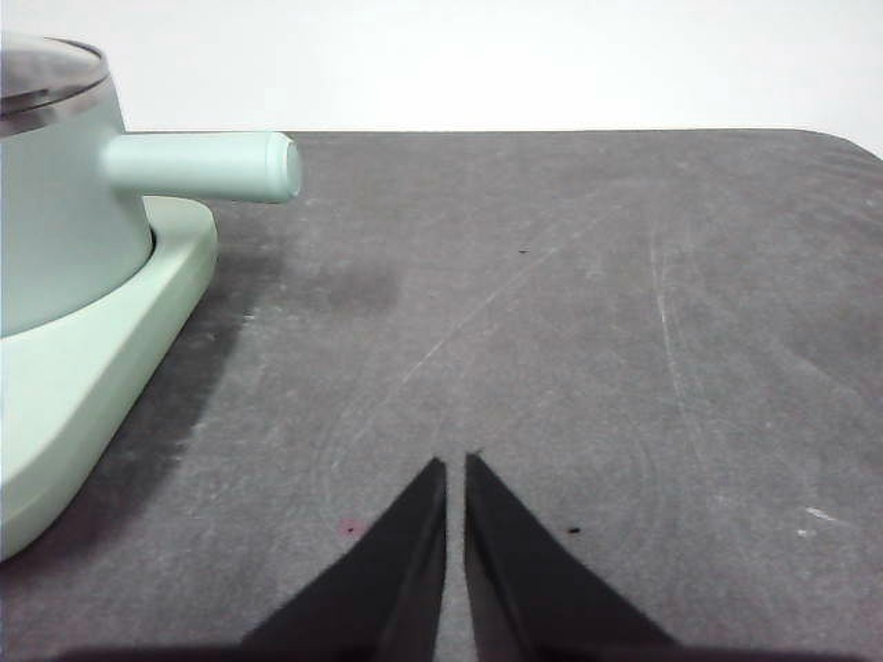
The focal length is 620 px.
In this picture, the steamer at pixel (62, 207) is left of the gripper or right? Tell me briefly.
left
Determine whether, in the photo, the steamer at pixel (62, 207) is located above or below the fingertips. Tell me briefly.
In the photo, the steamer at pixel (62, 207) is above the fingertips.
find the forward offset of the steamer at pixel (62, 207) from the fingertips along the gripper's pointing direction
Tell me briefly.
6.2 inches along the approach axis.
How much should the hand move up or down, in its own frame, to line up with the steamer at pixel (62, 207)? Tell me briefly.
About 1.0 inches up.
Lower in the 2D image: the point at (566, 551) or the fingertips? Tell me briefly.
In the 2D image, the point at (566, 551) appears lower than the fingertips.
